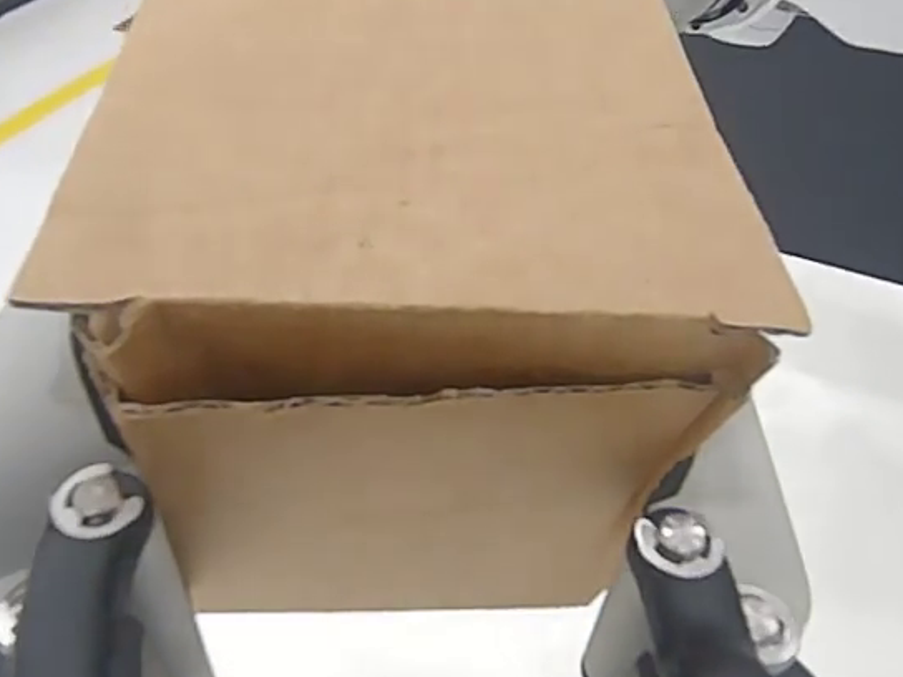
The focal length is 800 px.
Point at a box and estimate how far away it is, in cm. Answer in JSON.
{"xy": [409, 296], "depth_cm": 8.3}
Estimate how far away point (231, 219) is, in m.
0.089
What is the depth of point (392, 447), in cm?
9.5
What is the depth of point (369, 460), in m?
0.097
